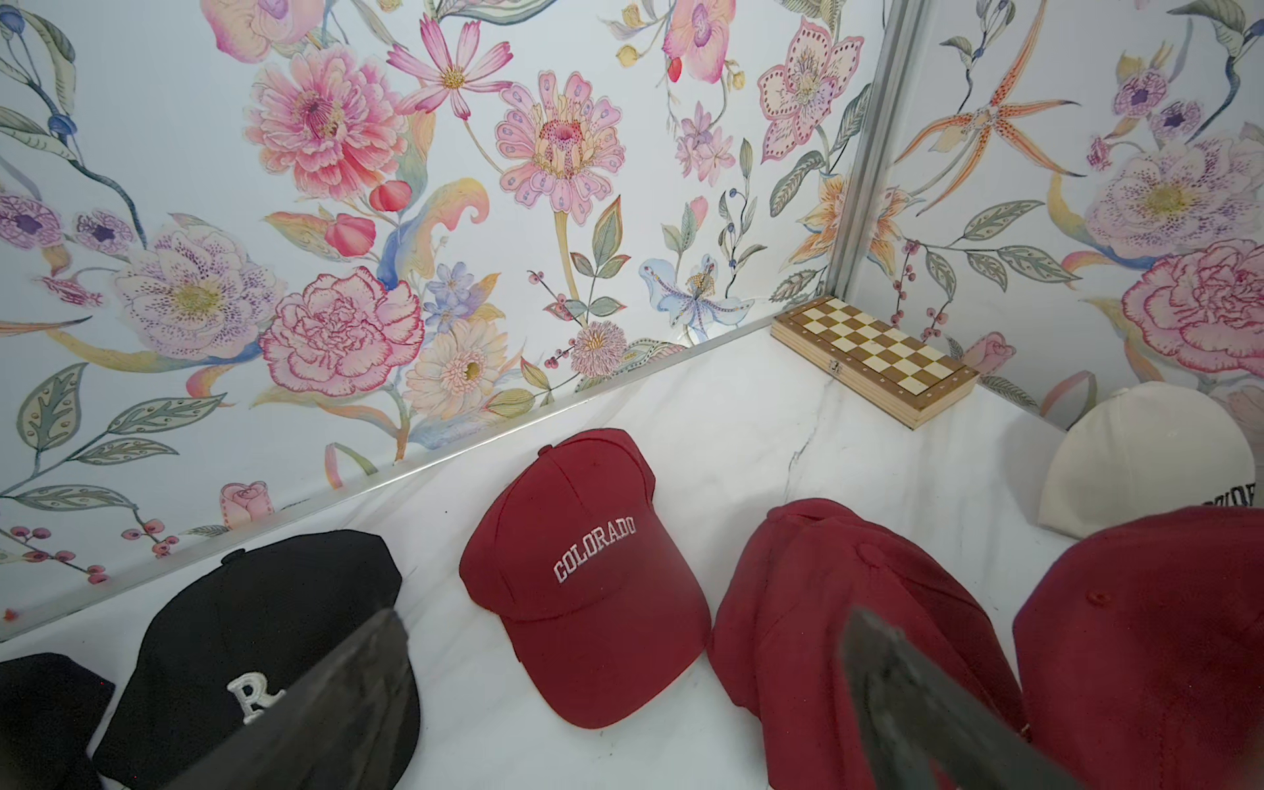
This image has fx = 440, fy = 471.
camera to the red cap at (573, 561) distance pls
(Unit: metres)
0.358 metres, roughly.
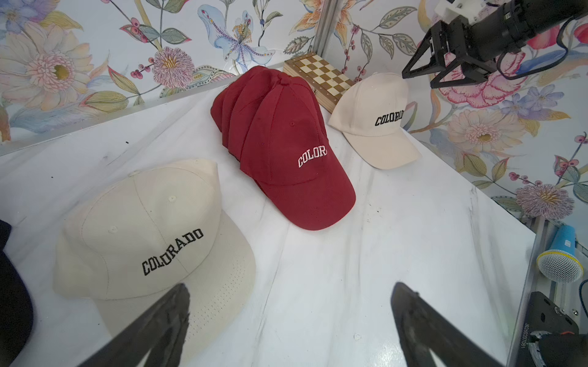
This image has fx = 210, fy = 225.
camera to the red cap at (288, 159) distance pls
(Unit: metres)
0.323 metres, roughly.
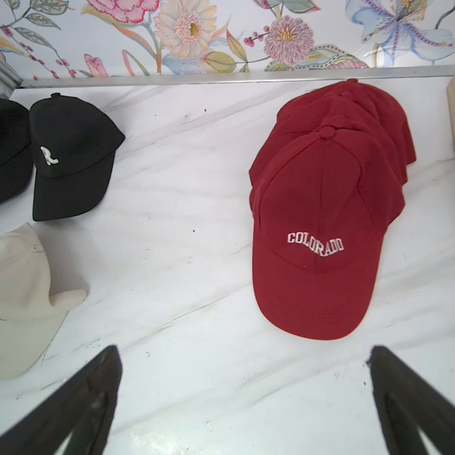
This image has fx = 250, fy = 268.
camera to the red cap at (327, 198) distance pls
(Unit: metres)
0.258 metres, roughly.
